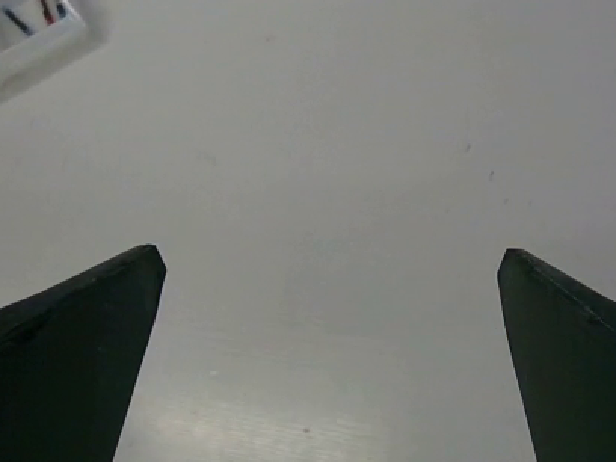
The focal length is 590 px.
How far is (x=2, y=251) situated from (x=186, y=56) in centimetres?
29.1

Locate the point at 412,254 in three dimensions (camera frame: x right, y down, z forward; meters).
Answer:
(0.091, 0.020, 0.508)

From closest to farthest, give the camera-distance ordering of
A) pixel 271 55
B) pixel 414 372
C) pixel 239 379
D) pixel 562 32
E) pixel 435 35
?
pixel 414 372 < pixel 239 379 < pixel 562 32 < pixel 435 35 < pixel 271 55

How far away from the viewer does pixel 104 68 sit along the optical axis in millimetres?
724

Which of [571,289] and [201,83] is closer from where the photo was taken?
[571,289]

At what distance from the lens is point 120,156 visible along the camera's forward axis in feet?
2.133

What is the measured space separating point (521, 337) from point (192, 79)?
60.8 cm

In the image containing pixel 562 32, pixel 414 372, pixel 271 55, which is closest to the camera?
pixel 414 372

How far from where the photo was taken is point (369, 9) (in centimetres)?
65.5

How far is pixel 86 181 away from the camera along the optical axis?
2.120ft

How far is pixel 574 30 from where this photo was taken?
1.858 feet

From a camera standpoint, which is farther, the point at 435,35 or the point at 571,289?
the point at 435,35

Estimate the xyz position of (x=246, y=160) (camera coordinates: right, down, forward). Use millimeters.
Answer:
(-61, -72, 602)

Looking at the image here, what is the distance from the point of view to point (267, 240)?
55.3 cm

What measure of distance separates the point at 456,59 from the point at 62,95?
0.466 m

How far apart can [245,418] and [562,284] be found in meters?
0.409

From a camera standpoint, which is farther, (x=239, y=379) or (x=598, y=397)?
(x=239, y=379)

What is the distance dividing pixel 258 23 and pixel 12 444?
0.659 metres

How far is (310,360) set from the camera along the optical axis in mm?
491

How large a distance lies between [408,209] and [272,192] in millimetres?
134

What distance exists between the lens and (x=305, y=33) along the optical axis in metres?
0.662

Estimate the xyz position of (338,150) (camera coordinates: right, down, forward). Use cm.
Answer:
(3.1, -7.9, 57.7)

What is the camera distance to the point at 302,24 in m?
0.670
